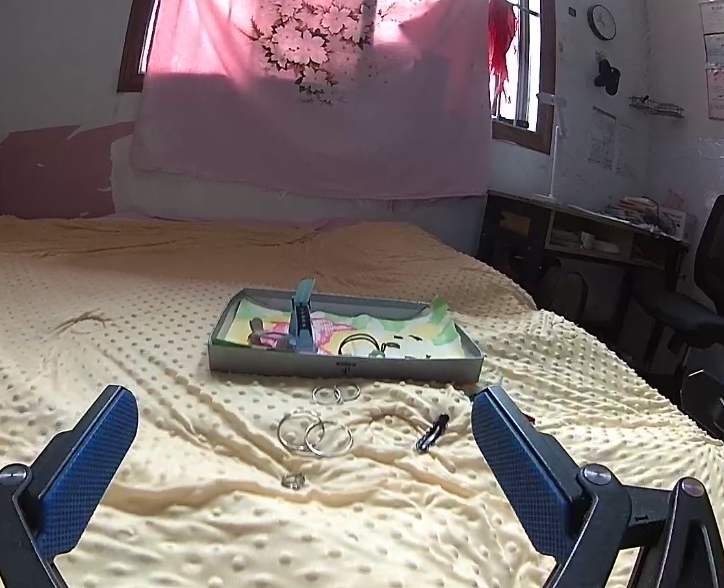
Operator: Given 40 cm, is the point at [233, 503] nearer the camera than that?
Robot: Yes.
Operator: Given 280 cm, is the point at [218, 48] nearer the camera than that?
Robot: Yes.
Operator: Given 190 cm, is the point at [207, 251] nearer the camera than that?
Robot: Yes.
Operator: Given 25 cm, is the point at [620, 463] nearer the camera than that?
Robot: No.
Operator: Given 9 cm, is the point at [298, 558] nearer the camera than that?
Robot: No.
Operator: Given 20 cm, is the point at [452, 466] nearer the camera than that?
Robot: No.
